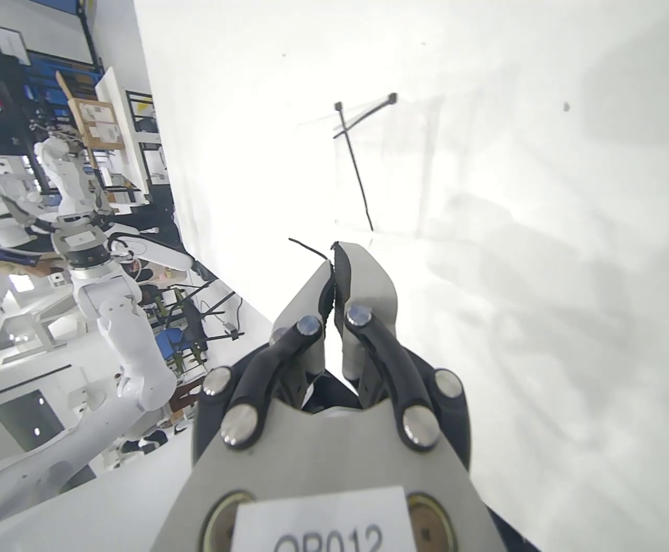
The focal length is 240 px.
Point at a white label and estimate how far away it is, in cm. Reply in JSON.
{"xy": [370, 520], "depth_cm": 4.4}
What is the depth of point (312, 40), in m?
0.21
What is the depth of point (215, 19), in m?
0.30
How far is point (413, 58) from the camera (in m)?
0.16
